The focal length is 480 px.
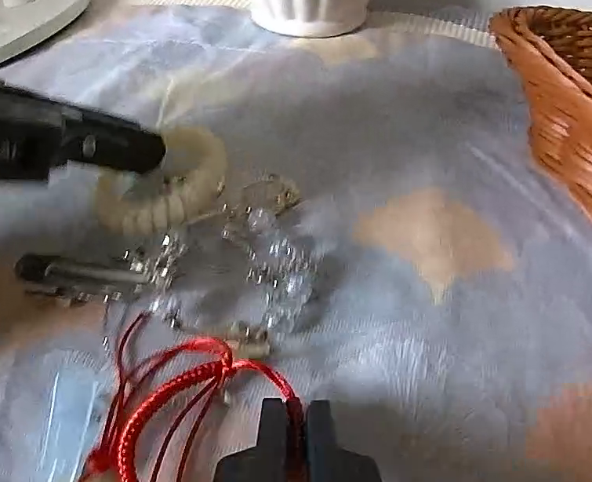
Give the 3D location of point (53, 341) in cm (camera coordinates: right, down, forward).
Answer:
(-7.9, 3.1, 14.2)

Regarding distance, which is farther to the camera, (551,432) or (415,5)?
(415,5)

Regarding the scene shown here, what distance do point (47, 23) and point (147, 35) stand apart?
83 millimetres

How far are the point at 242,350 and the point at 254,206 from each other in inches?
2.29

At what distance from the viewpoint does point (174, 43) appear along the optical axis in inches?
10.89

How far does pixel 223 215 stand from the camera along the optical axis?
173 mm

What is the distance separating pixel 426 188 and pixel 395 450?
108 millimetres

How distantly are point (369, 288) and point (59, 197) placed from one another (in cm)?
13.2

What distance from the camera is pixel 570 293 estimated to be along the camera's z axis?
0.157 meters

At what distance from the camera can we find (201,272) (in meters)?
0.161

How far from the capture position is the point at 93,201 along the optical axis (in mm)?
181

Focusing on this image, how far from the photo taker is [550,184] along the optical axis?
0.643 ft

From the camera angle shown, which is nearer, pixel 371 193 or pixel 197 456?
pixel 197 456

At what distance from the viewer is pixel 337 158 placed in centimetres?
20.2

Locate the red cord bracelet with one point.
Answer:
(182, 396)

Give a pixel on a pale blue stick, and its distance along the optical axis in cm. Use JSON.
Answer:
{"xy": [64, 428], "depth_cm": 12.2}

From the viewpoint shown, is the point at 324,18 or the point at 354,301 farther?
the point at 324,18

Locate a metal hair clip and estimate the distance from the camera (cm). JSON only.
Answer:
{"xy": [80, 271], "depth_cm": 15.4}

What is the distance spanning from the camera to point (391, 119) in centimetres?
22.3

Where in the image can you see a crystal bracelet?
(276, 271)

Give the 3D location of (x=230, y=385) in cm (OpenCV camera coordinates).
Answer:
(-1.9, 4.1, 13.3)
